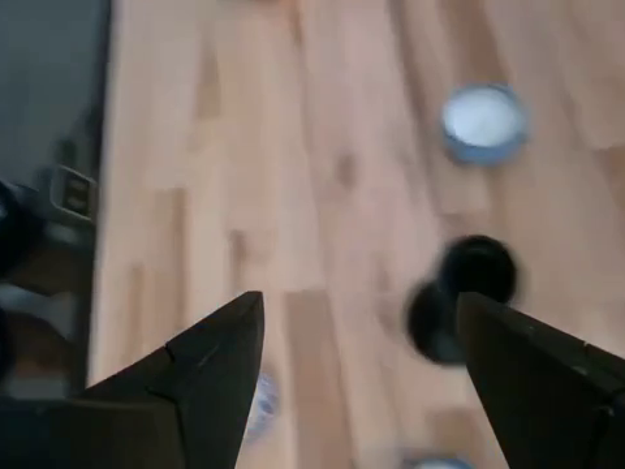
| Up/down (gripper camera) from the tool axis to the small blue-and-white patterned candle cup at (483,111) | Up. |
